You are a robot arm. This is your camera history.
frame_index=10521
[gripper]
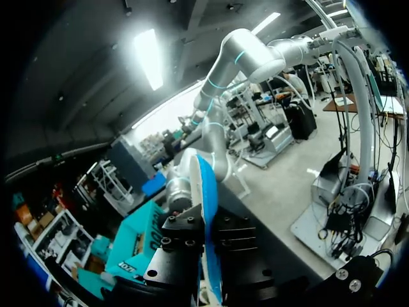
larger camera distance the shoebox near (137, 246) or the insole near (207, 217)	the shoebox
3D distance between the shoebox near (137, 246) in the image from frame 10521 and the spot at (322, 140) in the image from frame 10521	7.8 feet
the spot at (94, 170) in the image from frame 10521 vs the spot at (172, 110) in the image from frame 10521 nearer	the spot at (94, 170) in the image from frame 10521
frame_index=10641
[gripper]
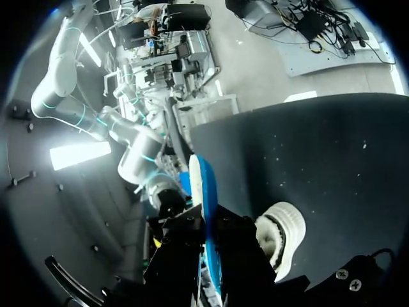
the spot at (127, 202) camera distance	13.9 feet
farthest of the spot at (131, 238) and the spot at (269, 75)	the spot at (131, 238)
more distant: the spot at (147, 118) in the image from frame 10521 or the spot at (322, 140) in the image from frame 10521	the spot at (147, 118) in the image from frame 10521
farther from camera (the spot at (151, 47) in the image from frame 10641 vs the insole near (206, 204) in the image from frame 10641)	the spot at (151, 47) in the image from frame 10641
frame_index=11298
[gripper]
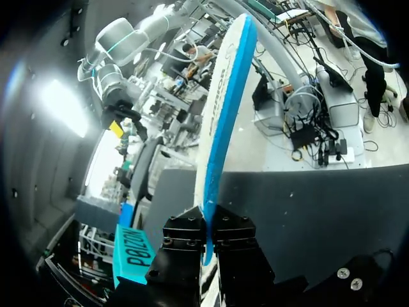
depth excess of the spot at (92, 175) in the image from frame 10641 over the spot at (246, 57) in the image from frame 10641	5.1 feet
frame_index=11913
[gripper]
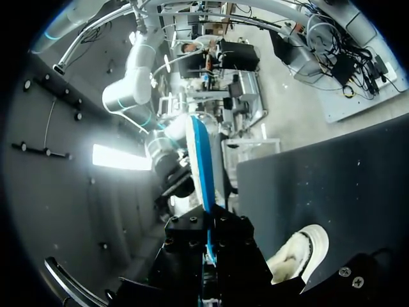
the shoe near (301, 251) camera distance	0.5 feet
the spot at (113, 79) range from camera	7.2 feet
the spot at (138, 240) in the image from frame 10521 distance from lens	2.1 feet
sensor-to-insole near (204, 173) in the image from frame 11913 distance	0.3 feet
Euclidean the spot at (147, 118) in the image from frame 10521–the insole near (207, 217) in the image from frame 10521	17.5 feet
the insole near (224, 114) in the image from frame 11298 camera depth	0.2 feet
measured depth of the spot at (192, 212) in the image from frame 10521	0.3 feet
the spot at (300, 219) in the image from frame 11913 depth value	0.7 feet
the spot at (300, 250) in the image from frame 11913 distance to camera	0.5 feet
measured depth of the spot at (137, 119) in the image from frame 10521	14.5 feet
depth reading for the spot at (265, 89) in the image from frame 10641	3.1 feet
